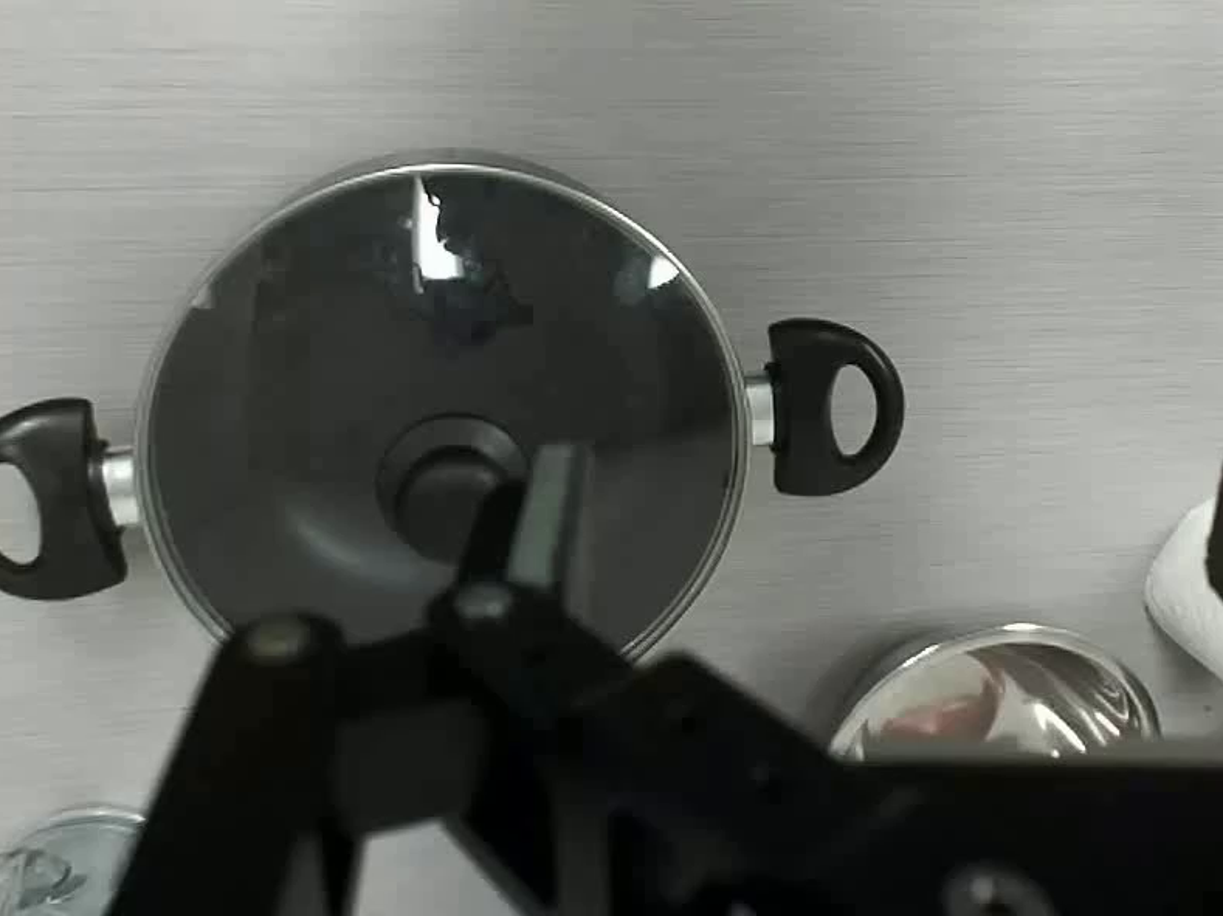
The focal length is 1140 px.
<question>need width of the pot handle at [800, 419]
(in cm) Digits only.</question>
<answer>5.5</answer>
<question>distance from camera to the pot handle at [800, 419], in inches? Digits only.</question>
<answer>18.8</answer>
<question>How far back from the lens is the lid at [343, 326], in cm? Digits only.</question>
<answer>47.1</answer>
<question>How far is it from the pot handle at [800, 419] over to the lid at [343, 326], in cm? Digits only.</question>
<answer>19.4</answer>
